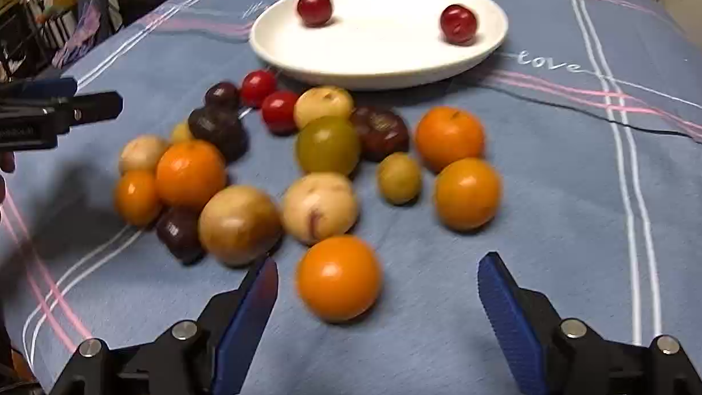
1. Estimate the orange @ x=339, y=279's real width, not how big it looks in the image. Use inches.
1.5 inches
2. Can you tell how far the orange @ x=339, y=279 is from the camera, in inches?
5.4 inches
